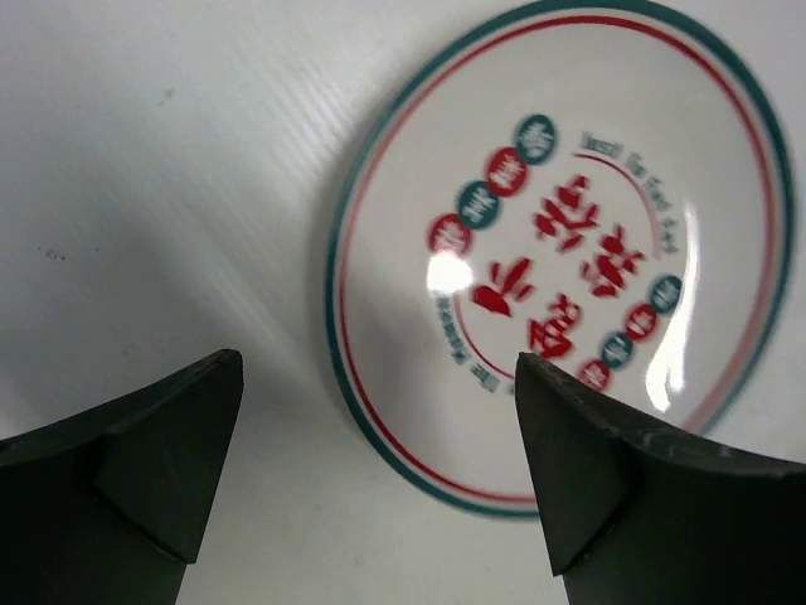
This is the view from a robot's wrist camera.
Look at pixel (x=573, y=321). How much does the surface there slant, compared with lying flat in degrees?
1

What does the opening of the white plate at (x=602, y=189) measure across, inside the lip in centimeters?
19.0

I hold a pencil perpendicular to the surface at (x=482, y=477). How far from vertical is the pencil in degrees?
42

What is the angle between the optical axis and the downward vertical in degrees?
21

